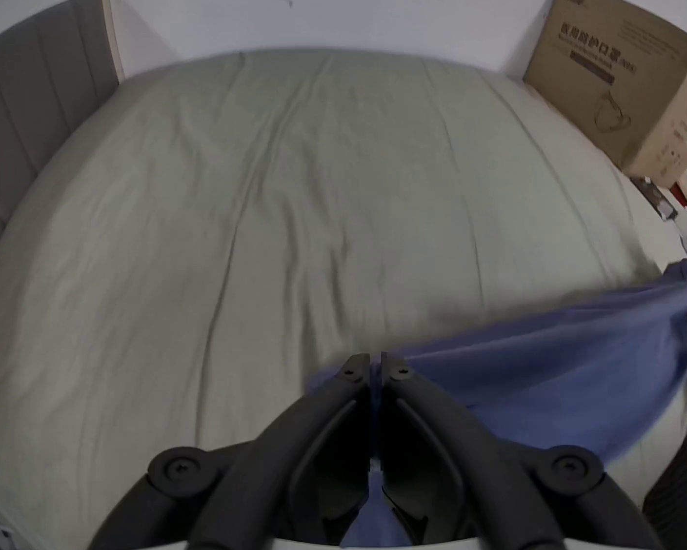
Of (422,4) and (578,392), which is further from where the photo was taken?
(422,4)

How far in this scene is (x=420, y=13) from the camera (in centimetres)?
58.6

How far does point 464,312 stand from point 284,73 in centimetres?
61.1

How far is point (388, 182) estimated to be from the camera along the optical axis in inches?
12.86

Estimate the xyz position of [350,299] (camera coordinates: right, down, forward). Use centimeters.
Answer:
(0.6, 2.2, 24.3)

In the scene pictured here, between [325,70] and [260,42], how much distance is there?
0.351 meters

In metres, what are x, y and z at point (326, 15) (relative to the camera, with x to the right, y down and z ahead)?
(-0.077, -0.775, 0.590)

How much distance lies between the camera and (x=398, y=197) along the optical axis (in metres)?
0.313

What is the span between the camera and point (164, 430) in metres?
0.173

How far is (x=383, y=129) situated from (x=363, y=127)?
32mm

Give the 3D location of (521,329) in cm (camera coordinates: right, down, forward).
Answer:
(17.5, 5.9, 23.6)

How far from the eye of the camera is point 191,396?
0.191 meters

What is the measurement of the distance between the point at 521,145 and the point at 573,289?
1.078 feet

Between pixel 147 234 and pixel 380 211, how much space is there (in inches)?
10.57

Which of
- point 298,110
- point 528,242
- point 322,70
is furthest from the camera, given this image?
point 322,70

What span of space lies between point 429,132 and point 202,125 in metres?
0.384

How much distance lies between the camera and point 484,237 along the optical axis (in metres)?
0.291

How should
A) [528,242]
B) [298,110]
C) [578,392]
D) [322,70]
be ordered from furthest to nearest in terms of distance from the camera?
1. [322,70]
2. [298,110]
3. [528,242]
4. [578,392]

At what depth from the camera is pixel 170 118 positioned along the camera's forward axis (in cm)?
39.8

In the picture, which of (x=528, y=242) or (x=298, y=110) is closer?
(x=528, y=242)

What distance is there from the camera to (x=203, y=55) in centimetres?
63.6

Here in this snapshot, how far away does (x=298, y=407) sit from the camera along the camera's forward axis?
0.253 feet
